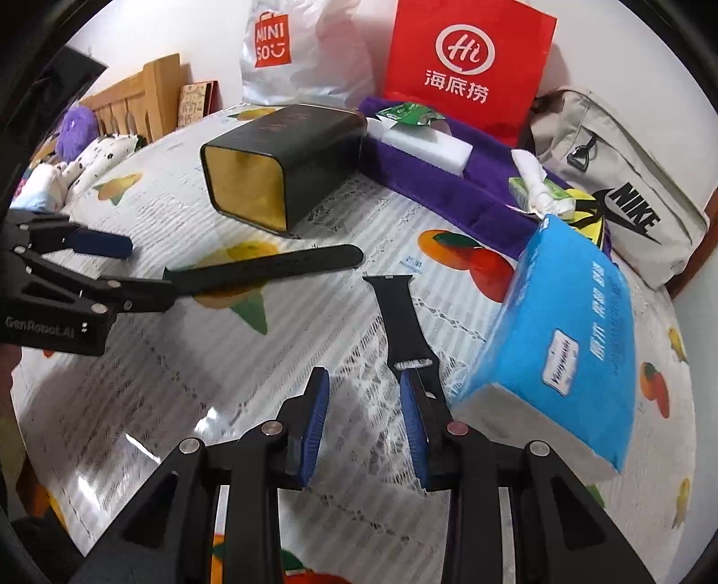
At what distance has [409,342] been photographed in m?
0.150

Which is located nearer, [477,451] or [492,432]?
[477,451]

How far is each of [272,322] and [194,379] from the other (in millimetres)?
54

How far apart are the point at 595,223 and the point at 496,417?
25.2cm

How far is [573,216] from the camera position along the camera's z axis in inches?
7.89

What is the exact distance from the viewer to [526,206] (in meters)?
0.223

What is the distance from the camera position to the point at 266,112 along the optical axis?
34.8 centimetres

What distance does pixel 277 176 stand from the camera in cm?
14.6

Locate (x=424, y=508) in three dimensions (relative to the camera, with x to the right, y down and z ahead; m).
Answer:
(0.027, 0.092, 0.099)

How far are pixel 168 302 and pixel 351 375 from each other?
0.376 ft

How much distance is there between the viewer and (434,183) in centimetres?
21.1

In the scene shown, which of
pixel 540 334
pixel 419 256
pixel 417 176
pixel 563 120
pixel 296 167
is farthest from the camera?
pixel 563 120

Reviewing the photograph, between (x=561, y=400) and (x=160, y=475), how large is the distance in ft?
0.422

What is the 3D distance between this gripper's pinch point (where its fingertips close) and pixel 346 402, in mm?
14

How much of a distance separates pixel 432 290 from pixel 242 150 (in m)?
0.153

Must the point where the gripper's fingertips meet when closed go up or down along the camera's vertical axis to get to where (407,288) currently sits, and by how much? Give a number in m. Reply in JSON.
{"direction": "up", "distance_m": 0.047}

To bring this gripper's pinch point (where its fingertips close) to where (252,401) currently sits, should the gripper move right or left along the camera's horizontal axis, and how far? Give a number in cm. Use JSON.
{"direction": "left", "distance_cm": 5.4}

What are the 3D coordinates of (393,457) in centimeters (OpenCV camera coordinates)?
(1.3, 7.0, 11.2)

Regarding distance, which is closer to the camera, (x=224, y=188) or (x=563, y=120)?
(x=224, y=188)

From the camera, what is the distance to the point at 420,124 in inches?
8.79

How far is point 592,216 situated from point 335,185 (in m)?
0.266

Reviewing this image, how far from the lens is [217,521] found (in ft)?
0.267

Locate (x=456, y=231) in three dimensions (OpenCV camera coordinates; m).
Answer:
(0.076, -0.062, 0.217)

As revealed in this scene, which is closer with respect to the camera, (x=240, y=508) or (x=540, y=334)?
(x=240, y=508)

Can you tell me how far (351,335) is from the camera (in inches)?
5.85

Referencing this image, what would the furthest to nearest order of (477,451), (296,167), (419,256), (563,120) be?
(563,120), (419,256), (296,167), (477,451)

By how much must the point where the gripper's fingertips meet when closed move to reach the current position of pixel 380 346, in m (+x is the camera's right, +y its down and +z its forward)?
(0.007, -0.015, 0.018)
